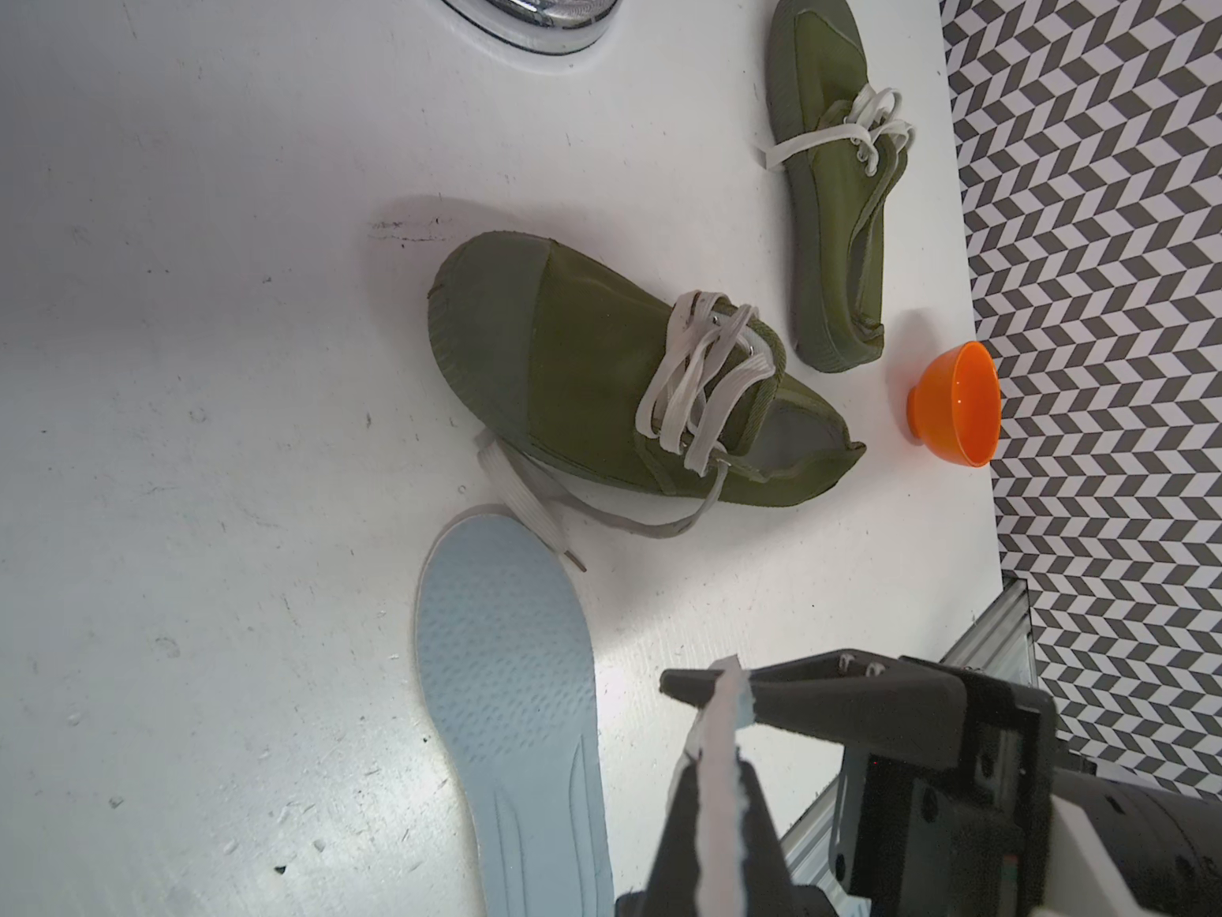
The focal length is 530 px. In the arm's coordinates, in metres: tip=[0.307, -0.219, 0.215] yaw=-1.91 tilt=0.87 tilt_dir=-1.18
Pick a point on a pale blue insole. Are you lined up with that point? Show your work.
Pale blue insole: pixel (721, 757)
Where the gripper would land if lowered straight down: (398, 612)
Error right in the image ~ 0.001 m
Error up in the image ~ 0.005 m, after correcting for the viewing angle (in raw pixels, the point is below the landing spot)
Image right, in the arm's axes = (cos(yaw), sin(yaw)) = (cos(-1.91), sin(-1.91)) = (-0.333, -0.943)
Image up, in the arm's axes = (-sin(yaw), cos(yaw)) = (0.943, -0.333)
Move = error right * image right + error up * image up = 0.001 * (-0.333, -0.943) + 0.005 * (0.943, -0.333) = (0.004, -0.003) m
Goal = tip + move = (0.307, -0.219) + (0.004, -0.003) = (0.311, -0.222) m
Length of the move = sqrt(0.004**2 + (-0.003)**2) = 0.005 m
Lined up (within 0.02 m)? 0.005 < 0.02, so yes
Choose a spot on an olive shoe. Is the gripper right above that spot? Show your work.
Olive shoe: pixel (607, 382)
Where the gripper would land if lowered straight down: (398, 612)
Error right in the image ~ 0.065 m
Error up in the image ~ 0.095 m
Image right, in the arm's axes = (cos(yaw), sin(yaw)) = (cos(-1.91), sin(-1.91)) = (-0.333, -0.943)
Image up, in the arm's axes = (-sin(yaw), cos(yaw)) = (0.943, -0.333)
Move = error right * image right + error up * image up = 0.065 * (-0.333, -0.943) + 0.095 * (0.943, -0.333) = (0.068, -0.093) m
Goal = tip + move = (0.307, -0.219) + (0.068, -0.093) = (0.375, -0.312) m
Length of the move = sqrt(0.068**2 + (-0.093)**2) = 0.115 m
Lined up (within 0.02 m)? 0.115 >= 0.02, so no
